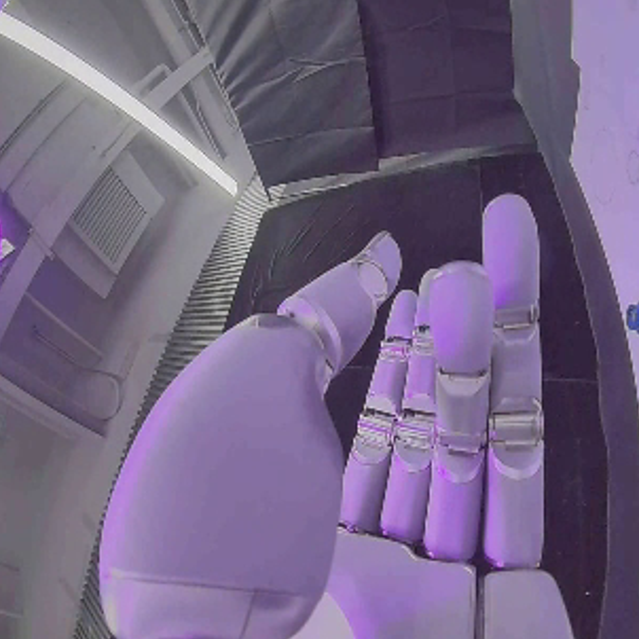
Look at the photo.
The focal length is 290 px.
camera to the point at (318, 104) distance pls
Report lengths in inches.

Close to 44.1 inches.

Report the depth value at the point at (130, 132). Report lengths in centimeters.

Roughly 171.4 centimeters from the viewpoint.

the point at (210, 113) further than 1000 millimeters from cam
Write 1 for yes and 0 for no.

1

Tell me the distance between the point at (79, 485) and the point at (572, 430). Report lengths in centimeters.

Approximately 288.8 centimeters.

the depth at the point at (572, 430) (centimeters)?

Maybe 54.0 centimeters.

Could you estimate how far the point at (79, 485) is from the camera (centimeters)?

I'd say 163.3 centimeters.

